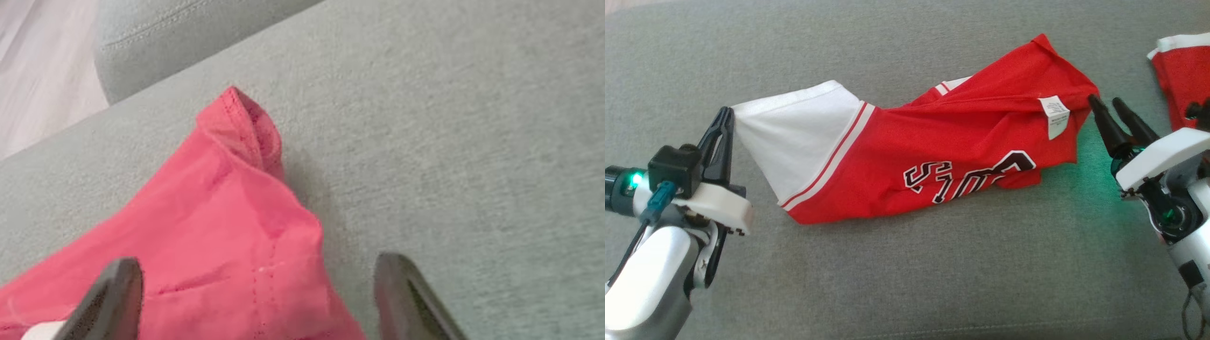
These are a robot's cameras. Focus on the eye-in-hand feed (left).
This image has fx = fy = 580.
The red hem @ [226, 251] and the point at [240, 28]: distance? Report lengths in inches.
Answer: 14.9
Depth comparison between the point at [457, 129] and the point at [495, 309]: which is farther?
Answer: point at [457, 129]
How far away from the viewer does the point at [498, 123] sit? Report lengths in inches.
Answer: 7.7
